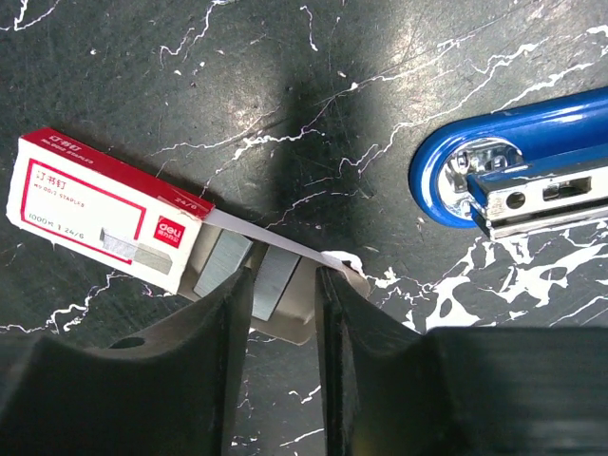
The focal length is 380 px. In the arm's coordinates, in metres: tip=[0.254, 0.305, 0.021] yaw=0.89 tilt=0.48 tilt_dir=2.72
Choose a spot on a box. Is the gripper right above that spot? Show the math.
Box: pixel (74, 195)
Going straight down, the gripper lands at: (286, 267)
Error right in the picture ≈ -0.074 m
Error up in the picture ≈ 0.033 m
Picture right, in the arm's axes = (cos(yaw), sin(yaw)) = (cos(0.89), sin(0.89)) = (0.629, 0.777)
Picture up, in the arm's axes = (-sin(yaw), cos(yaw)) = (-0.777, 0.629)
Move = error right × picture right + error up × picture up = -0.074 × (0.629, 0.777) + 0.033 × (-0.777, 0.629) = (-0.072, -0.037) m
Goal = tip + move = (0.254, 0.305) + (-0.072, -0.037) = (0.182, 0.268) m
Distance to move = √((-0.072)² + (-0.037)²) = 0.081 m
Lined up (within 0.02 m)? 0.081 ≥ 0.02, so no
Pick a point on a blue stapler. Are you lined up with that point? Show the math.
Blue stapler: pixel (520, 170)
Going straight down, the gripper lands at: (286, 267)
Error right in the picture ≈ 0.070 m
Error up in the picture ≈ 0.050 m
Picture right, in the arm's axes = (cos(yaw), sin(yaw)) = (cos(0.89), sin(0.89)) = (0.629, 0.777)
Picture up, in the arm's axes = (-sin(yaw), cos(yaw)) = (-0.777, 0.629)
Move = error right × picture right + error up × picture up = 0.070 × (0.629, 0.777) + 0.050 × (-0.777, 0.629) = (0.005, 0.086) m
Goal = tip + move = (0.254, 0.305) + (0.005, 0.086) = (0.259, 0.391) m
Distance to move = √(0.005² + 0.086²) = 0.086 m
Lined up (within 0.02 m)? 0.086 ≥ 0.02, so no
